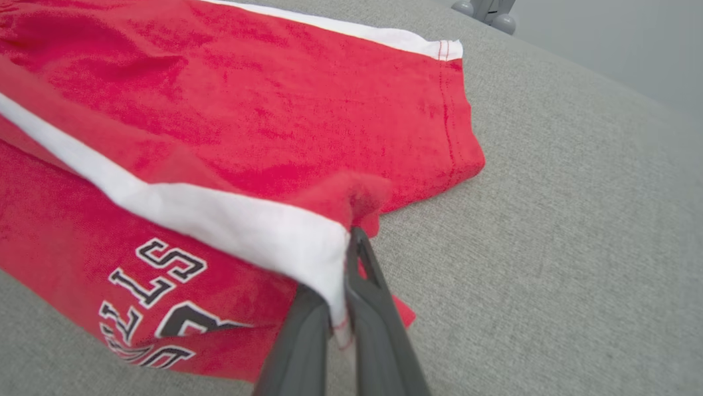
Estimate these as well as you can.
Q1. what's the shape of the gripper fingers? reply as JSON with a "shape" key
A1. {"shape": "long and narrow"}

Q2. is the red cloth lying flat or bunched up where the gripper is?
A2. It's bunched up and folded where the gripper is.

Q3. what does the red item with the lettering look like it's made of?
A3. It looks like soft woven or knit fabric.

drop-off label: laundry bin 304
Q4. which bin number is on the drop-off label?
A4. bin 304

Q5. Tell me how far it is between the garment at 212,90 and the spot at pixel 492,63. Answer in cm. Reply in plain English.
A5. About 21.4 cm apart.

Q6. What distance is the spot at pixel 236,141 from the camera at? Answer in cm. Reply in plain English.
A6. It's about 18.0 cm away.

